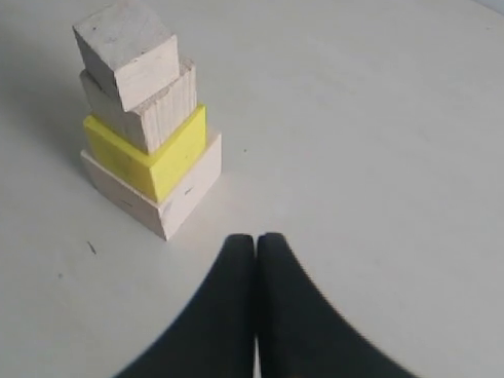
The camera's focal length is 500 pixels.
Say the depth of the large pale wooden cube at (128, 48).
10.3 inches

What would you say the width of the large pale wooden cube at (128, 48) is?
2.0 inches

How far is the yellow cube at (153, 174) from the large pale wooden cube at (128, 48)?
4.1 inches

What distance separates the yellow cube at (153, 174) from the camera?
13.3 inches

